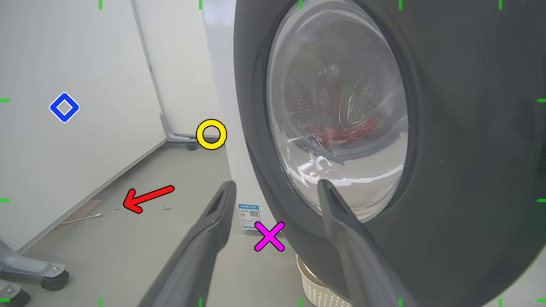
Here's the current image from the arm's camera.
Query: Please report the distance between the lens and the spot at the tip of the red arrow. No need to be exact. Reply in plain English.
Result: Roughly 82 centimeters from the viewpoint.
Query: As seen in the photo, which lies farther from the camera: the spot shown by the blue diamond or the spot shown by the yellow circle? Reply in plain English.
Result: That's the spot shown by the yellow circle.
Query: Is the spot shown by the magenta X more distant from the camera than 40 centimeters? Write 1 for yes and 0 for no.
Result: 1
